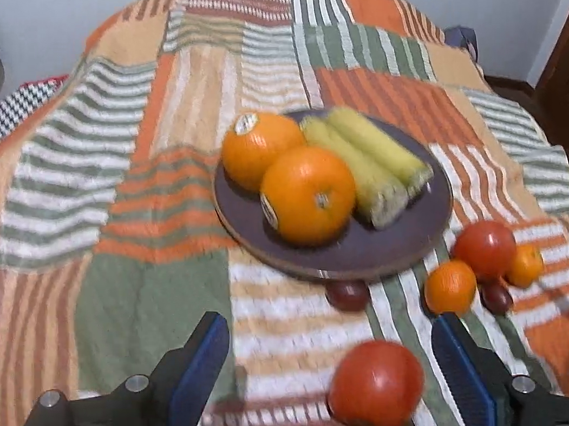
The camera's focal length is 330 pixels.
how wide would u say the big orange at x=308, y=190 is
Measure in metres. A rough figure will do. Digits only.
0.06
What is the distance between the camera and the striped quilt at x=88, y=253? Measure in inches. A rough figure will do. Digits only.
8
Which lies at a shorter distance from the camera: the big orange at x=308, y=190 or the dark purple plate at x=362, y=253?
big orange
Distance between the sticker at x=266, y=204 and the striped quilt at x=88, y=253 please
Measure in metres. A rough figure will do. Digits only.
0.14
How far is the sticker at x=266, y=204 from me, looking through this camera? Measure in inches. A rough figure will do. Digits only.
8
